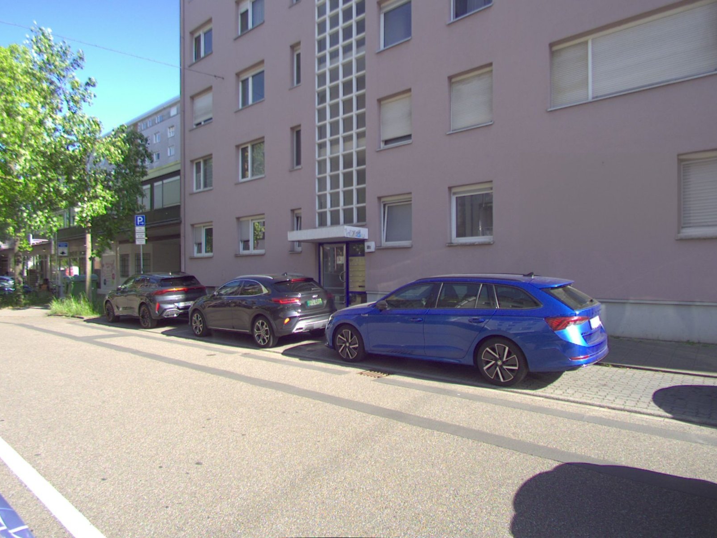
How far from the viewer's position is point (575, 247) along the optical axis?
31.4ft

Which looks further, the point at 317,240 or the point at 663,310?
the point at 317,240

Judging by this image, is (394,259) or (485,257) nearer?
(485,257)

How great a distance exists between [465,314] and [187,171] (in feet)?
54.2

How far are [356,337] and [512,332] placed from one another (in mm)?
2620

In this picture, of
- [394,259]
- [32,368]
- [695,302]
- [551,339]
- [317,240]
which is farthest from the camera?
[317,240]

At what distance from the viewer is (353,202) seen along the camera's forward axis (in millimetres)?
16140

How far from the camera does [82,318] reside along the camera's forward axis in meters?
15.8

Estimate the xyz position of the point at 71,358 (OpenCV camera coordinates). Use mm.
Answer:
(-5342, 1627, 8095)

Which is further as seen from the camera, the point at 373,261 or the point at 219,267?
the point at 219,267

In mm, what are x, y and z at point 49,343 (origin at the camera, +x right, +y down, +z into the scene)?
(-7224, 1699, 10123)

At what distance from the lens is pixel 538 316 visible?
5890 mm

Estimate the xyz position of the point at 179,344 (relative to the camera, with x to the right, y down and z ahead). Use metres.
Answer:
(-4.00, 1.64, 9.79)

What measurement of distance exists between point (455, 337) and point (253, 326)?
473 centimetres

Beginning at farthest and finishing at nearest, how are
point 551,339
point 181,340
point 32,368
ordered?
point 181,340 > point 32,368 > point 551,339

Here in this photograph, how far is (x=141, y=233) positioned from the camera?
17658mm

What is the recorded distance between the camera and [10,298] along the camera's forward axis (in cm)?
2104

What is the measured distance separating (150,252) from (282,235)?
1620 centimetres

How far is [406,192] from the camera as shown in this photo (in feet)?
40.0

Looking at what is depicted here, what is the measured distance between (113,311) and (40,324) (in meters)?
2.82

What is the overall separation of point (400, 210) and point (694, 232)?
6680mm

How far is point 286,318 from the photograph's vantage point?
352 inches

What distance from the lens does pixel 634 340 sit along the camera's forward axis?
869cm
